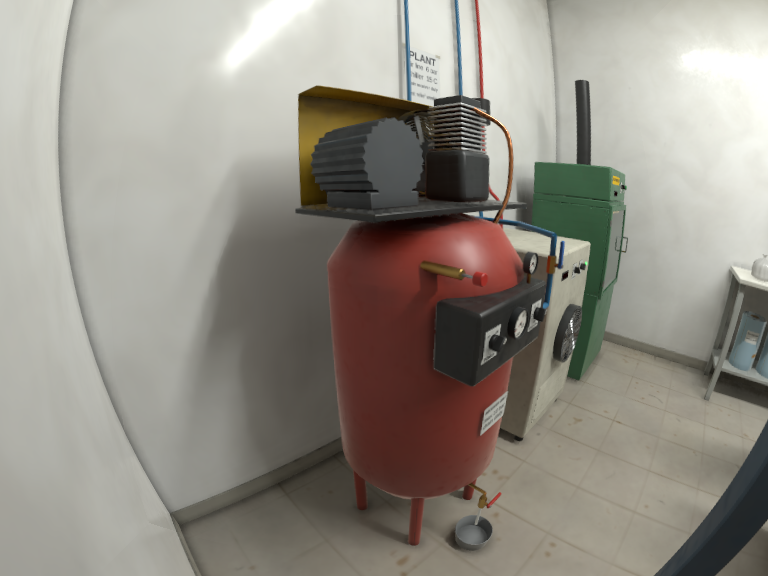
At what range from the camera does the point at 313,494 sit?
1271 mm

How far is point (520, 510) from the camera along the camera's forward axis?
113.7 cm

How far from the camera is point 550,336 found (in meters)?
1.362

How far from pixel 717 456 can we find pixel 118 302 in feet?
8.885

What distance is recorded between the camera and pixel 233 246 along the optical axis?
3.330 feet

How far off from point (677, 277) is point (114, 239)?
10.421 ft

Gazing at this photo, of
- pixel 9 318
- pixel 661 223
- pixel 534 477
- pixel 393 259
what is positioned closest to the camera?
pixel 9 318

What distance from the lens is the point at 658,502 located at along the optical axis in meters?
0.982

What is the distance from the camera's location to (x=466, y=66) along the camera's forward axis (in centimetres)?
154.7

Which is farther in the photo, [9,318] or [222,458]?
[222,458]

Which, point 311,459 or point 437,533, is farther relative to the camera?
point 311,459

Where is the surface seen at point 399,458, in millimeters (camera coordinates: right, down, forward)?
(41, 455, 852)

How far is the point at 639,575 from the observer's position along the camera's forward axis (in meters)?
0.698

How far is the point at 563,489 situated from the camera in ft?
3.940

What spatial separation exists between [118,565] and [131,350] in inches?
27.89

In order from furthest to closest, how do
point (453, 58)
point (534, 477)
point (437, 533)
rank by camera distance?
point (453, 58) > point (534, 477) > point (437, 533)

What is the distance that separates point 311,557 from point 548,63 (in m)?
3.441

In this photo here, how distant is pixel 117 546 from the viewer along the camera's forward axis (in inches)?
12.64

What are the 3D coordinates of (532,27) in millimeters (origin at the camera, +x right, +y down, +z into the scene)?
(1126, -1976, 1948)

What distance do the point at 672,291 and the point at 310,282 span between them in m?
2.566

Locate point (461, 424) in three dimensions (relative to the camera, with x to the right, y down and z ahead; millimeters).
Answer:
(195, 344, 815)

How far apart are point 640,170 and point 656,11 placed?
52.94 inches

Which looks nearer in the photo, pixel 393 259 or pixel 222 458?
pixel 393 259
